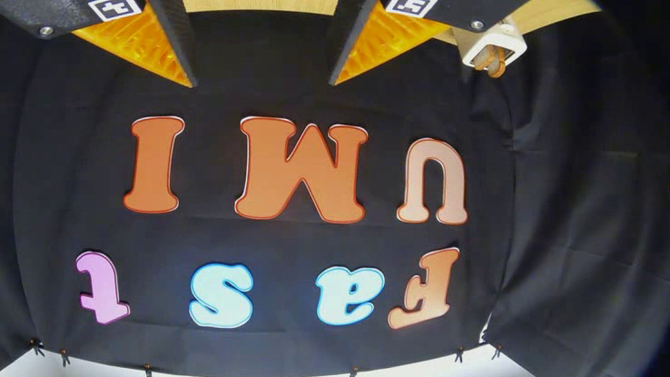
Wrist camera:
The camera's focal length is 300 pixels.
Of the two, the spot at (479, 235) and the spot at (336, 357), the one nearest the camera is the spot at (336, 357).
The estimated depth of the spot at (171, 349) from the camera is seventy-two centimetres.
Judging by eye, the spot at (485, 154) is one hundred five centimetres from the camera.
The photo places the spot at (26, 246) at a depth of fifty-five centimetres.
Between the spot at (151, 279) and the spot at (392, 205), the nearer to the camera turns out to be the spot at (151, 279).
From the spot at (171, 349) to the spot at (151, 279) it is thirty centimetres.
